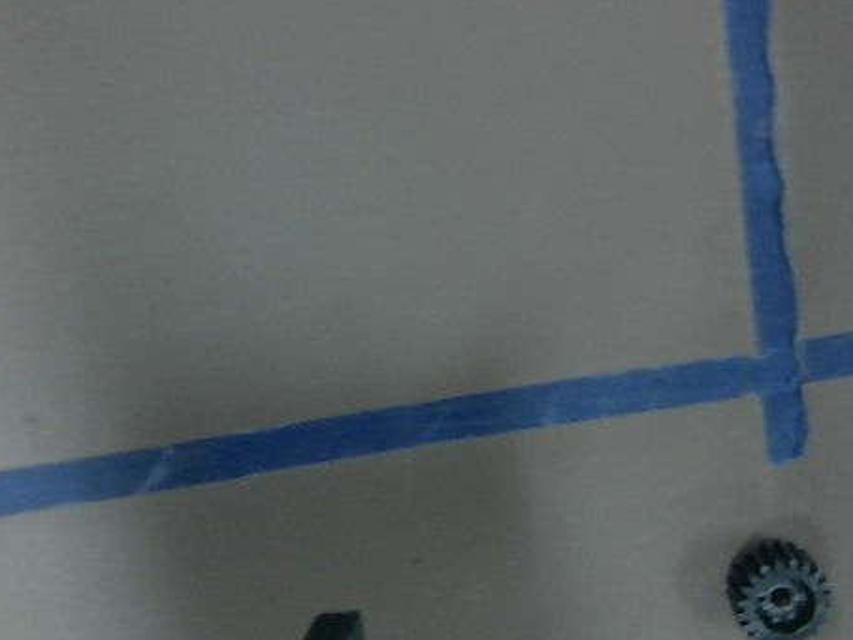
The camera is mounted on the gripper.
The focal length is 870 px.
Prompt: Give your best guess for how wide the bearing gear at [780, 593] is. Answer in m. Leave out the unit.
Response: 0.022

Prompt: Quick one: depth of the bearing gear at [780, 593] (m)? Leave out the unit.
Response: 0.198

